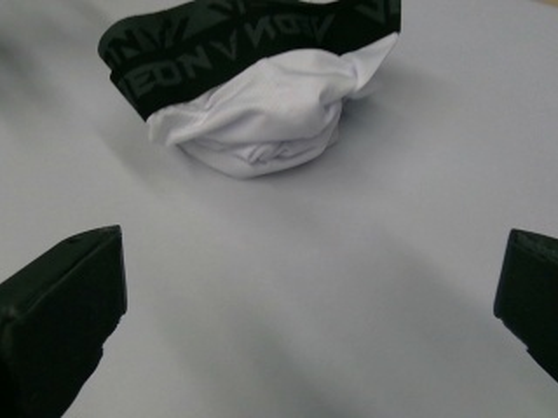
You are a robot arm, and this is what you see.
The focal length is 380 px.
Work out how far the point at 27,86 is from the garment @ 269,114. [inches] Around 9.6 in, point to point.
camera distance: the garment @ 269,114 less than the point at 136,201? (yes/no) yes
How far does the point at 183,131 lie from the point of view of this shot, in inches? It's about 8.6 in away.
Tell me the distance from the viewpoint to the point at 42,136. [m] It's about 0.272 m away.
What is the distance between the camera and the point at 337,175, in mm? Its depth is about 235 mm.
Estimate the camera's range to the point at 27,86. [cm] The point at 27,86 sits about 31.0 cm away.
